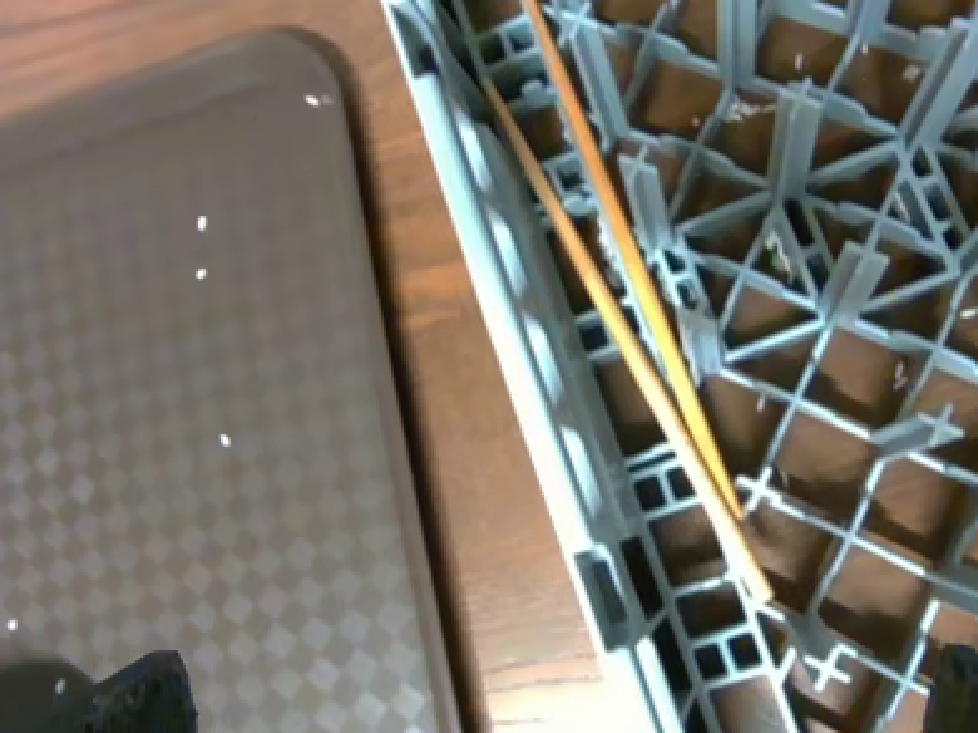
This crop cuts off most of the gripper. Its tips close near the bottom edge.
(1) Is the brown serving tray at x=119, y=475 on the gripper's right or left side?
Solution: Should be left.
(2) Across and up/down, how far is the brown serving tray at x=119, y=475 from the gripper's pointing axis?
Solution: You'd move 211 mm left and 110 mm down.
